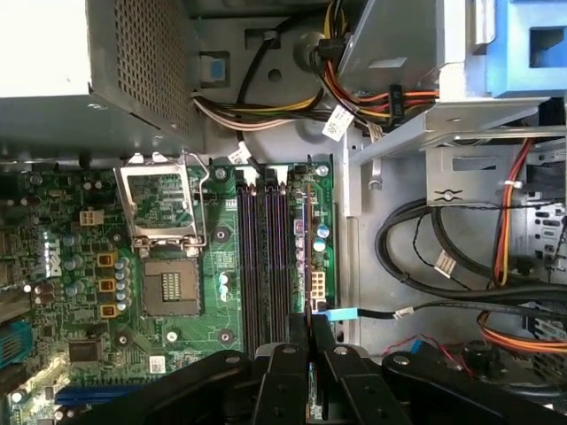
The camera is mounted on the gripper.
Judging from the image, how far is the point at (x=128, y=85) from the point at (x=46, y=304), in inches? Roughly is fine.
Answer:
8 in.
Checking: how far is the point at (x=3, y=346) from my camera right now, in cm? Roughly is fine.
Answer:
23 cm.
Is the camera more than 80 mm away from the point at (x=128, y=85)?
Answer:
Yes.
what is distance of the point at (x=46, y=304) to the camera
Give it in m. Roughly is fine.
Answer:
0.25 m.
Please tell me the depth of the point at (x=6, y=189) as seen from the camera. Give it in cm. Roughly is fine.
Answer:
24 cm.
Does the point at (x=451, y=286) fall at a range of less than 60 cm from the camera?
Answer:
Yes.
